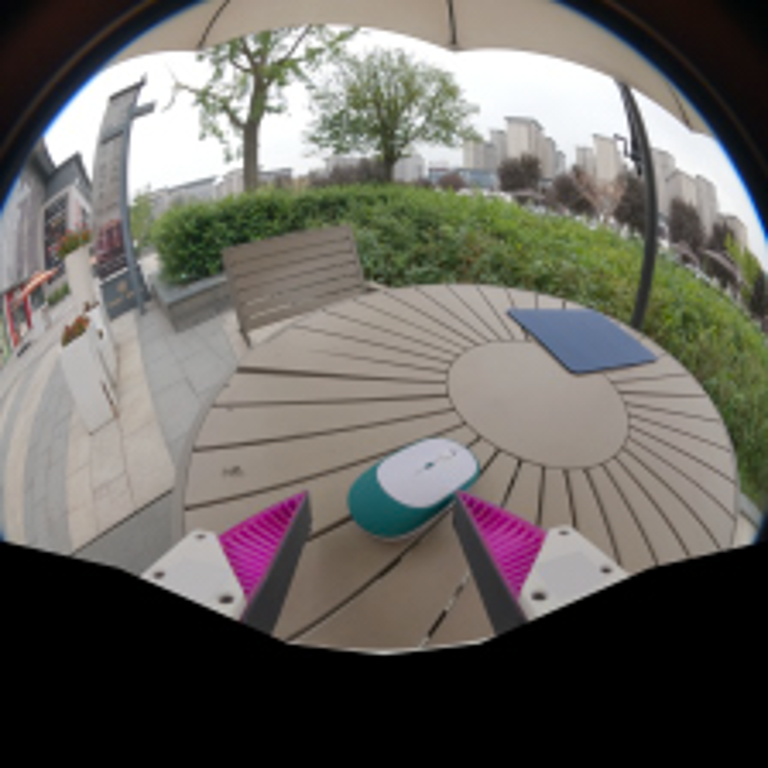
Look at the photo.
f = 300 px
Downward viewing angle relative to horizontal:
35°
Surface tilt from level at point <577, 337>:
1°
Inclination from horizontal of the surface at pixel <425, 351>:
0°
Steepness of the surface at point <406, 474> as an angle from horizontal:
5°
